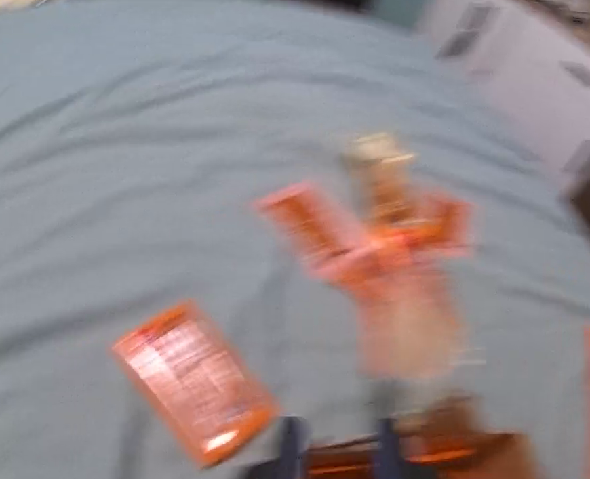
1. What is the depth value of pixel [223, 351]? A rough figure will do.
29 centimetres
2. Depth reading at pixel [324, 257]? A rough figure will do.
37 centimetres
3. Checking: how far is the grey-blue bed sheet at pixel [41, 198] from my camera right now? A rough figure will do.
34 centimetres
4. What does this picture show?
A blurry view from a gripper shows several orange packets lying on a wrinkled grey-blue sheet, with a brown cardboard box at the bottom edge and white drawers in the background.
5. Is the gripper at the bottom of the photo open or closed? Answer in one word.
Open
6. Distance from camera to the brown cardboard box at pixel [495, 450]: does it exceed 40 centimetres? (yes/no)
No
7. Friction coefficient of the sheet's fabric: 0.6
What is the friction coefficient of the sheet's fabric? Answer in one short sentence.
The sheet's fabric has a friction coefficient of 0.6.
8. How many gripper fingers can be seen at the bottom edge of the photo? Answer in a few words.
Two gripper fingers
